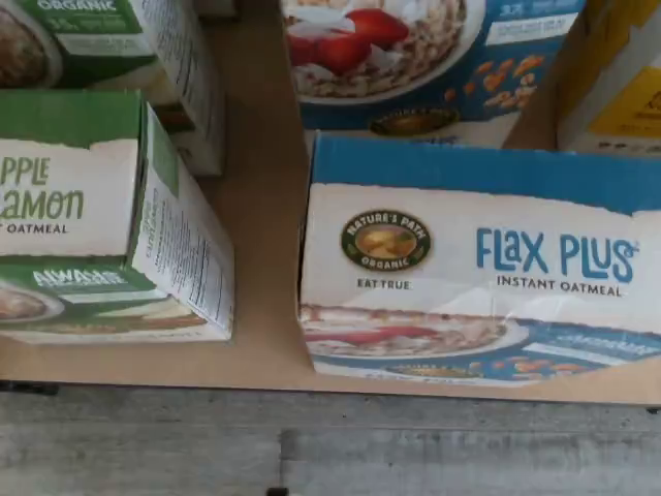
In camera coordinates, the spot at column 577, row 292 has a depth of 0.197 m.
The estimated depth of the spot at column 129, row 29 from the camera is 0.259 m.
Measured from the camera, the spot at column 368, row 244 is 0.202 m away.
